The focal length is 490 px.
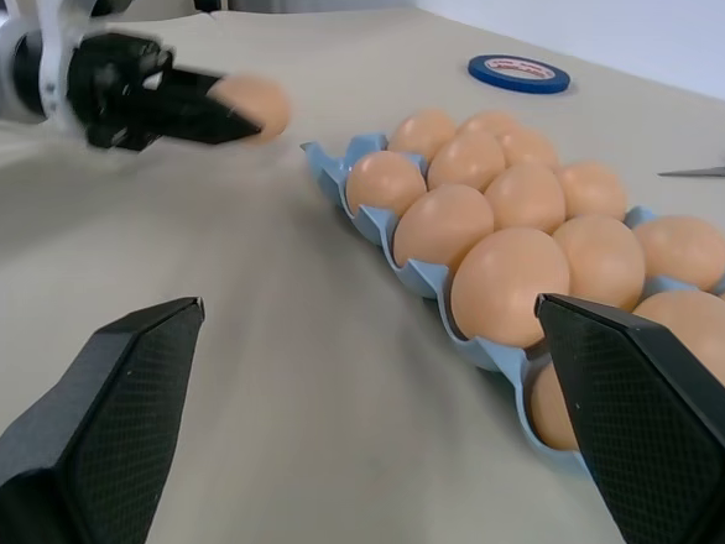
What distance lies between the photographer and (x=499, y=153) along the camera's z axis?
277 mm

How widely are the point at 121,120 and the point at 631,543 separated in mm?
296

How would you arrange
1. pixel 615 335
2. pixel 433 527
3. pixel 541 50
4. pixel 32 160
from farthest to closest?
pixel 541 50, pixel 32 160, pixel 433 527, pixel 615 335

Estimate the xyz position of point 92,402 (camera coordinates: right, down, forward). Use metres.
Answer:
(-0.034, 0.017, 0.061)

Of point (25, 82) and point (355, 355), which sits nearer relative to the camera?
point (355, 355)

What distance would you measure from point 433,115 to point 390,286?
0.412 ft

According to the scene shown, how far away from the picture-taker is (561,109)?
1.680 feet

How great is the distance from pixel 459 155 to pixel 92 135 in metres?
0.21

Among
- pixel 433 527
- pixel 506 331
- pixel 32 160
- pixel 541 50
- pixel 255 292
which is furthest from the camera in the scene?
pixel 541 50

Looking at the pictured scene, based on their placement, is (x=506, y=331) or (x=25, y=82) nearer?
(x=506, y=331)

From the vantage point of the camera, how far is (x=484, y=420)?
187 millimetres

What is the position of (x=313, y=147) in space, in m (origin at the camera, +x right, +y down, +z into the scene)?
(-0.030, -0.076, 0.299)

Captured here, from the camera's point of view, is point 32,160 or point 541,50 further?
point 541,50

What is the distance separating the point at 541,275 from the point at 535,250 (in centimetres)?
1.1

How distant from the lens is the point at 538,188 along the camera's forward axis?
0.24 metres

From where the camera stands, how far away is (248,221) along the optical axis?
282 millimetres

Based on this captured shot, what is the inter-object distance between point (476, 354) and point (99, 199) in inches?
9.24

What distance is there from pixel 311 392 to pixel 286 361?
0.74 inches

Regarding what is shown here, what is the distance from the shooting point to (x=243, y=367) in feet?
0.65

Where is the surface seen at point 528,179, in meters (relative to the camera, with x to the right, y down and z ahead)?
(0.082, -0.046, 0.244)

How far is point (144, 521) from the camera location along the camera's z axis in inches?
2.83

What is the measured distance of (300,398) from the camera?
0.19m

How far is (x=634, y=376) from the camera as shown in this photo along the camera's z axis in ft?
0.24
